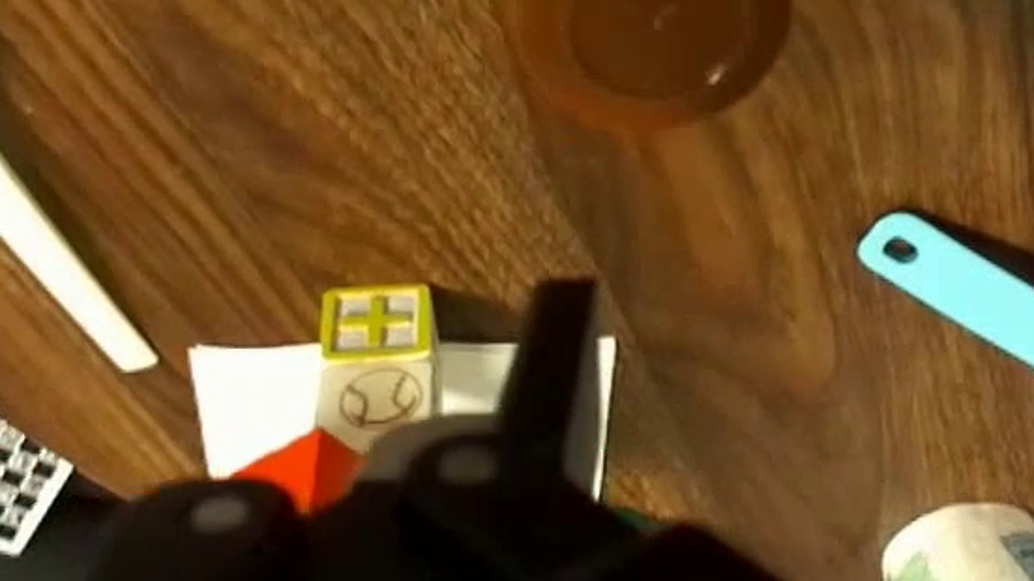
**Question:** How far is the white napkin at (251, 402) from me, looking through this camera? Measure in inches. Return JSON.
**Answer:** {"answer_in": 16.1}

